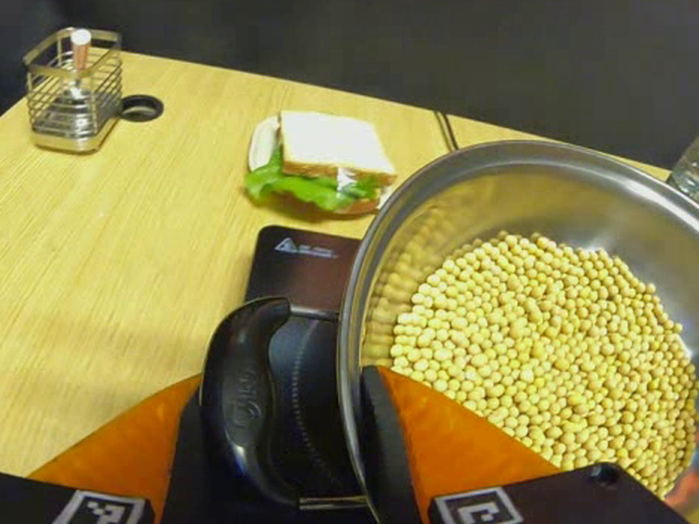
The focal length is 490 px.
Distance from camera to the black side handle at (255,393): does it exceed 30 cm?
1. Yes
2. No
2. No
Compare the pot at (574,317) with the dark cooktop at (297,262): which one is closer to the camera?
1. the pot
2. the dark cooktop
1. the pot
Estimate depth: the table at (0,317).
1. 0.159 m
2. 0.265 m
2. 0.265 m
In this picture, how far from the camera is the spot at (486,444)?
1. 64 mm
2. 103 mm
2. 103 mm
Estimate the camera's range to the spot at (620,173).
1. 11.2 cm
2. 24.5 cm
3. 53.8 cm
2. 24.5 cm
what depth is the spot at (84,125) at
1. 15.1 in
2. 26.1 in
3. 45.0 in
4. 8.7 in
1. 15.1 in
